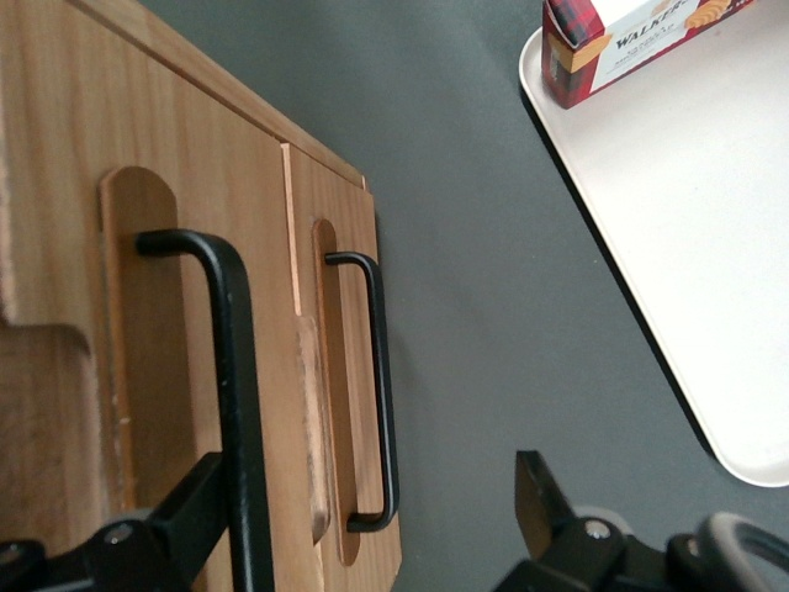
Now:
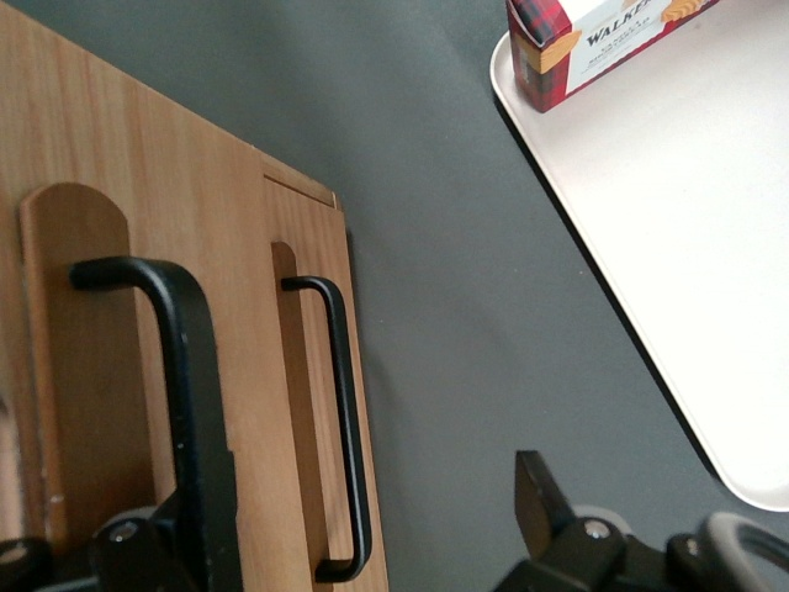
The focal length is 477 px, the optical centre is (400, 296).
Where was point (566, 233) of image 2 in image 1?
[583, 224]
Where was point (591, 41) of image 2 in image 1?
[619, 44]
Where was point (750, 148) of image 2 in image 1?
[760, 151]
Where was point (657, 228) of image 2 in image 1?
[669, 222]
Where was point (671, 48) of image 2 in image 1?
[691, 53]
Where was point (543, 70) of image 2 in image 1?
[573, 70]
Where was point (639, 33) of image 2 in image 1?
[663, 38]
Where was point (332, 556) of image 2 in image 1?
[360, 510]
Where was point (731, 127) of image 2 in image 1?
[744, 130]
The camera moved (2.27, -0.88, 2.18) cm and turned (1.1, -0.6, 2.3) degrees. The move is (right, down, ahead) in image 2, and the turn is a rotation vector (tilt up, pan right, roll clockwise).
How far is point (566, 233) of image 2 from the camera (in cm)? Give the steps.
Same point in image 1: (583, 224)
Lens distortion: small
Corrected for the turn = (583, 224) rotated by (-1.1, 0.6, -2.3) degrees = (585, 226)
Disparity in x = 585 - 566 = 19 px
Pixels from centre = 585 - 400 = 185 px
Depth = (focal length * move right - pixels from centre * move ahead) / disparity = (477 * 2.27 - 185 * 2.18) / 19 = (1082.79 - 403.3) / 19 = 679.49 / 19 = 35.8 cm
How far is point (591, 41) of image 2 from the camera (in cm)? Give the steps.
Same point in image 1: (619, 44)
Lens distortion: small
Corrected for the turn = (619, 44) rotated by (-1.1, 0.6, -2.3) degrees = (613, 46)
Disparity in x = 613 - 591 = 22 px
Pixels from centre = 613 - 400 = 213 px
Depth = (focal length * move right - pixels from centre * move ahead) / disparity = (477 * 2.27 - 213 * 2.18) / 22 = (1082.79 - 464.34) / 22 = 618.45 / 22 = 28.1 cm
